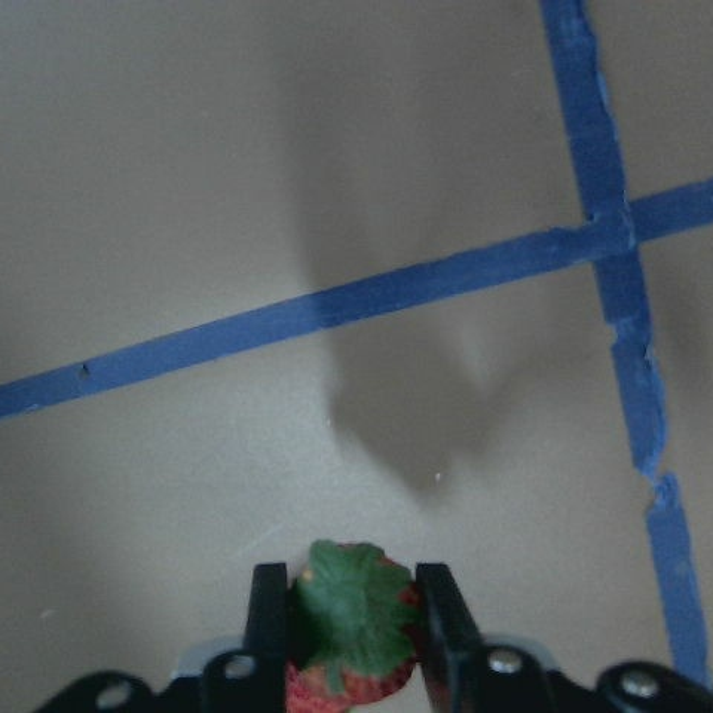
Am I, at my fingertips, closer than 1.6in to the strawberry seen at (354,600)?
yes
